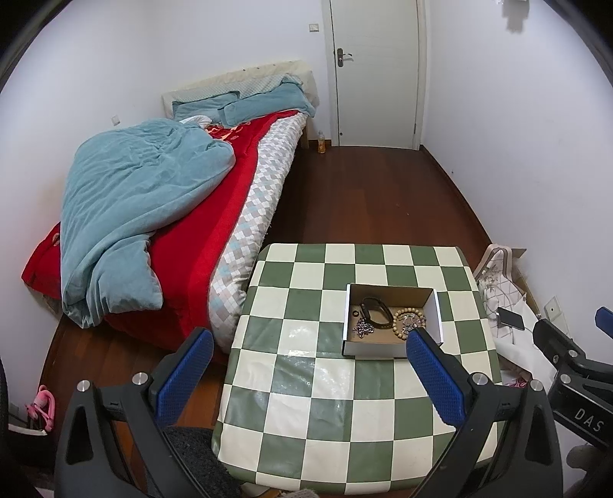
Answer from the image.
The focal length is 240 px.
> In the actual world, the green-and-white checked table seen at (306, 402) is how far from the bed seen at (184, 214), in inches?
24.8
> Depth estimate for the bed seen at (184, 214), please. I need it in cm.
65.8
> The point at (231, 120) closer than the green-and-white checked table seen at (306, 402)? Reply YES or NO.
NO
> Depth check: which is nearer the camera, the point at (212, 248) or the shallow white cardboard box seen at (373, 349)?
shallow white cardboard box seen at (373, 349)
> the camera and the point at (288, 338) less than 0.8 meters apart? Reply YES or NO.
YES
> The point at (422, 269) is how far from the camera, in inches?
21.1
